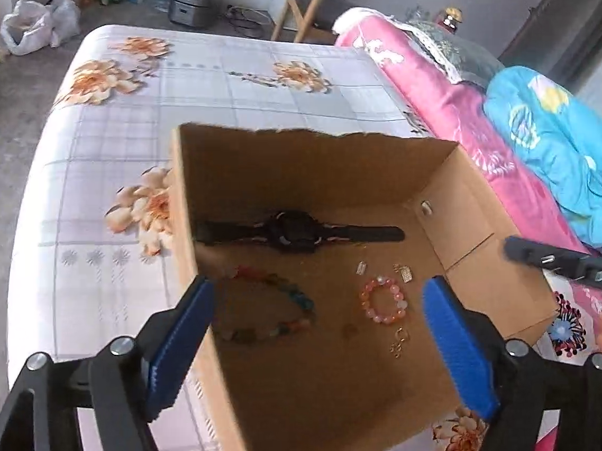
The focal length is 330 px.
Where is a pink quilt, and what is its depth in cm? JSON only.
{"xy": [426, 76], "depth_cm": 64.7}
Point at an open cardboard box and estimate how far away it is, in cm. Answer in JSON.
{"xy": [447, 182], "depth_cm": 36.1}
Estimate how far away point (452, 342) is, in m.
0.085
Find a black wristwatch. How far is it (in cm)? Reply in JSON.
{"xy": [294, 232], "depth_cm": 30.6}
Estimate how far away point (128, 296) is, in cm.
22.0
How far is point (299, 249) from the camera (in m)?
0.306
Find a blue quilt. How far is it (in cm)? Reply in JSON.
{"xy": [558, 139], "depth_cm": 60.7}
